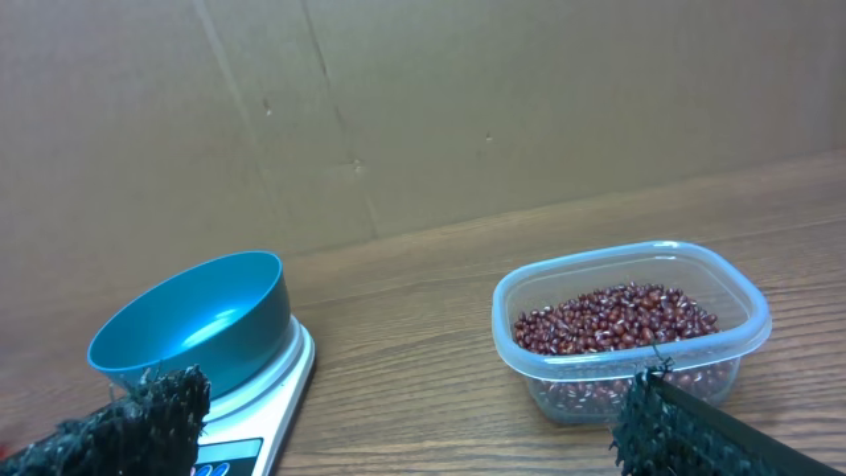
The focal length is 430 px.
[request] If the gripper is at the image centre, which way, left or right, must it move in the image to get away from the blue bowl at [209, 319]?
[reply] right
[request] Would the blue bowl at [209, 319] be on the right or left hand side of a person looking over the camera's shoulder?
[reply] left
